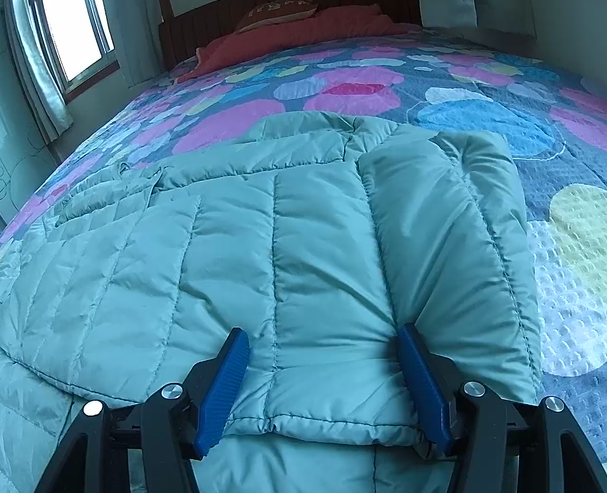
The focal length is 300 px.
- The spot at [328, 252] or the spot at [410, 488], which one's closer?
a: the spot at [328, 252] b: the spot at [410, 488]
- b
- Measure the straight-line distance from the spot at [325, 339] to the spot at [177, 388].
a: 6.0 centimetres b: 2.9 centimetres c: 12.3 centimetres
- a
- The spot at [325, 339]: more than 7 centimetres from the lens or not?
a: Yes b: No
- a
